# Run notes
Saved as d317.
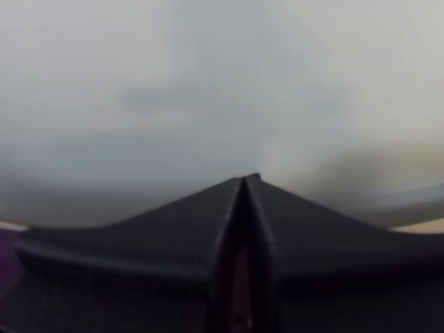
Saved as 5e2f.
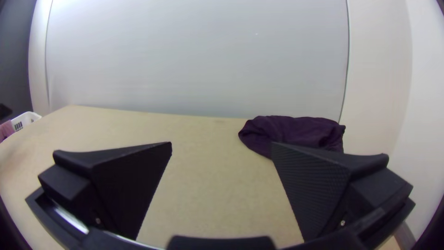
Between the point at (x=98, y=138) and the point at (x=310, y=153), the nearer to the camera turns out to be the point at (x=310, y=153).
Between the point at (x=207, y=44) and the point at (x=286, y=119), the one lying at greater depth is the point at (x=207, y=44).
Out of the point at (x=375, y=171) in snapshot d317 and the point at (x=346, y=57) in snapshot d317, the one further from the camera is the point at (x=375, y=171) in snapshot d317.
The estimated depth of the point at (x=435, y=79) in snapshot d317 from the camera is 8.5in.
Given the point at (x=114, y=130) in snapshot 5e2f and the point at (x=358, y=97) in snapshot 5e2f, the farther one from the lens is the point at (x=358, y=97) in snapshot 5e2f.
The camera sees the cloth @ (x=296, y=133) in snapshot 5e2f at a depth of 14.6in.
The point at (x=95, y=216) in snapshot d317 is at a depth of 14.4in.
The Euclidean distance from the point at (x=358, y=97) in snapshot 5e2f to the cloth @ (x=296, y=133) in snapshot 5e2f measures 19.0in.
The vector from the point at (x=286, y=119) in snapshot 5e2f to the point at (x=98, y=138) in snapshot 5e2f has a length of 21.5in.
